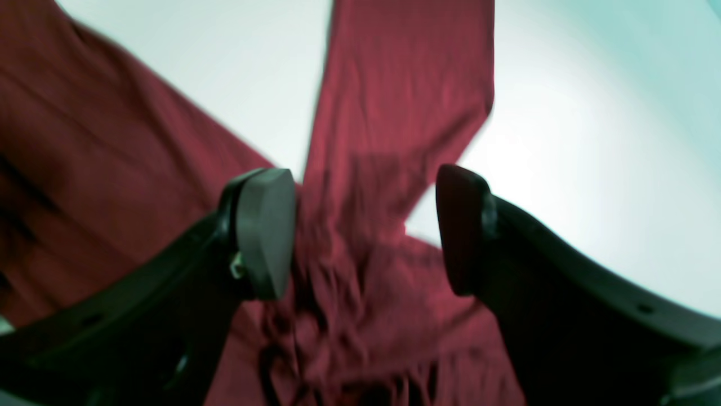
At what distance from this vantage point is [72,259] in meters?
0.197

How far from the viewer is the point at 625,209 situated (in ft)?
0.929

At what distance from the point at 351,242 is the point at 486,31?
0.708ft

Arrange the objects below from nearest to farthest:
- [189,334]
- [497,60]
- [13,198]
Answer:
[189,334] → [13,198] → [497,60]

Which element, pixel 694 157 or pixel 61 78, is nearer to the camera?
pixel 61 78

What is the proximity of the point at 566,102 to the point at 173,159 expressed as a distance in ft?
1.065

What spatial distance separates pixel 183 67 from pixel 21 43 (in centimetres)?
9.3

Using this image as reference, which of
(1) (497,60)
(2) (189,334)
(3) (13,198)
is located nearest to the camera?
(2) (189,334)

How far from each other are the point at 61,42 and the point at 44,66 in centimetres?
1.9

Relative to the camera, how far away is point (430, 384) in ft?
0.747

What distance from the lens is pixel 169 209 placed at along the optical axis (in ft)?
0.672

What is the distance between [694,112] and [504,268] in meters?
0.396

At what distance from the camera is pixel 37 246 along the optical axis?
0.637 feet

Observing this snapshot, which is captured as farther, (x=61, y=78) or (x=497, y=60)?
(x=497, y=60)

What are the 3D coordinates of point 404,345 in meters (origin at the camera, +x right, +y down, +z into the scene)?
(0.031, 0.103, 0.223)

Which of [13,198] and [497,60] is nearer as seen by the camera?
[13,198]

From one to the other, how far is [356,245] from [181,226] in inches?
4.69

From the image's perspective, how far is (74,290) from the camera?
0.643 feet

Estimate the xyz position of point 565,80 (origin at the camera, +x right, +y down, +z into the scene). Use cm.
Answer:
(18.5, -11.1, 27.8)

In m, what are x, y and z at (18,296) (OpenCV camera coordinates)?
(-0.217, 0.059, 0.191)

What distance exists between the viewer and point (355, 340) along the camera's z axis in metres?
0.215

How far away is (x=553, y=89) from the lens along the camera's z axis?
274 mm

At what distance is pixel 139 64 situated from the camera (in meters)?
0.205
